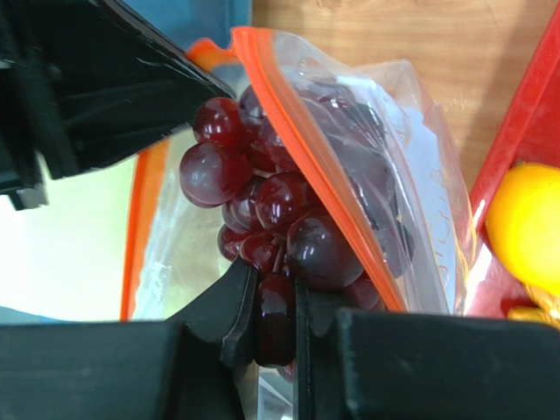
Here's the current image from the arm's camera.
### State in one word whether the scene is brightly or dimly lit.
Brightly

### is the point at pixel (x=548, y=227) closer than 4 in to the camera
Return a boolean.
False

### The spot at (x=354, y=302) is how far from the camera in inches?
About 3.6 in

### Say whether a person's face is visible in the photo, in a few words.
No, no face is visible.

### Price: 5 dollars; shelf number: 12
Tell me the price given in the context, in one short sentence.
The price is 5 dollars.

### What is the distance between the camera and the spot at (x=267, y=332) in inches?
About 3.7 in

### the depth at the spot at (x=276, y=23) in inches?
About 14.0 in

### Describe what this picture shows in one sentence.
A black gripper is at a clear plastic bag with an orange edge that holds dark red grapes, with part of a red container and a yellow object at the right.

